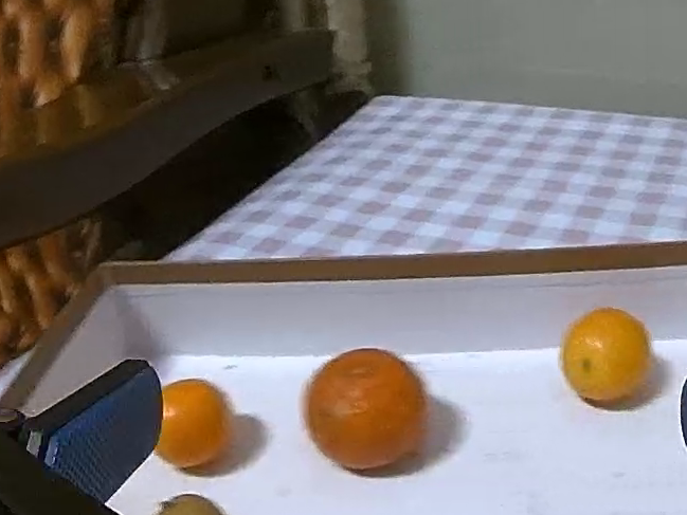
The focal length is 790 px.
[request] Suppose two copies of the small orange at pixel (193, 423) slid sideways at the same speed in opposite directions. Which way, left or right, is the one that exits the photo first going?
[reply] Left
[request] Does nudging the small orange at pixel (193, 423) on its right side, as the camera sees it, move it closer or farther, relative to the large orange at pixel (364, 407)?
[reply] Farther
